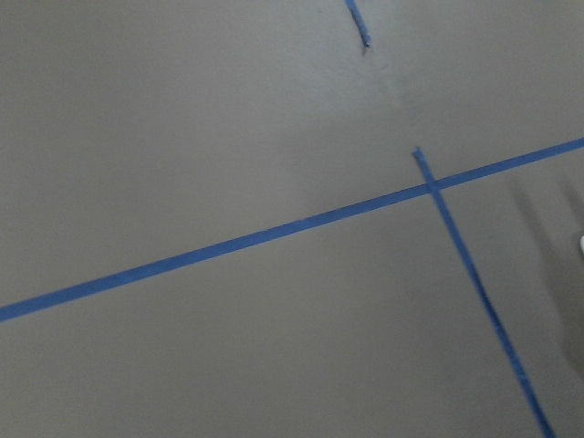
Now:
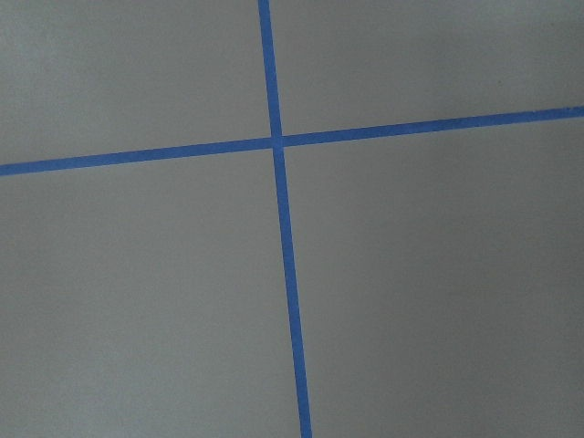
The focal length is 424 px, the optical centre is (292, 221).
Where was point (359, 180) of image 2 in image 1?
[70, 353]
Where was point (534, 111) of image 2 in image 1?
[266, 230]
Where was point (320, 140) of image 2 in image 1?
[11, 315]
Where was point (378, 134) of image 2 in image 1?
[87, 291]
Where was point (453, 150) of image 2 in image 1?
[185, 290]
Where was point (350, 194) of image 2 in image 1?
[60, 376]
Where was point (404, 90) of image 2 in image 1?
[114, 234]
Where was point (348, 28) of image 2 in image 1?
[34, 177]
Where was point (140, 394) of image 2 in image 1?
out of view
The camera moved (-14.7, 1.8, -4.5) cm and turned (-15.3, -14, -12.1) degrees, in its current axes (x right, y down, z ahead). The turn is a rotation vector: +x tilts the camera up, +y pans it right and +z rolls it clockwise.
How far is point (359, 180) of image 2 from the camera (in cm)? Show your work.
Match in image 1: (70, 353)
Lens distortion: small
With the camera's turn undone = (70, 353) rotated by (15.3, 14, 12.1) degrees = (185, 197)
Shift in x = 185 - 359 = -174 px
Pixels from centre = 185 - 292 = -107 px
Depth = (focal length × move right - pixels from centre × move ahead) / shift = (424 × (-14.7) - (-107) × (-4.5)) / (-174) = (-6232.8 - 481.5) / (-174) = -6714.3 / (-174) = 38.6 cm
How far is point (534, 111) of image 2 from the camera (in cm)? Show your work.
Match in image 1: (266, 230)
Lens distortion: small
With the camera's turn undone = (266, 230) rotated by (15.3, 14, 12.1) degrees = (382, 120)
Shift in x = 382 - 534 = -152 px
Pixels from centre = 382 - 292 = 90 px
Depth = (focal length × move right - pixels from centre × move ahead) / shift = (424 × (-14.7) - 90 × (-4.5)) / (-152) = (-6232.8 - (-405)) / (-152) = -5827.8 / (-152) = 38.3 cm
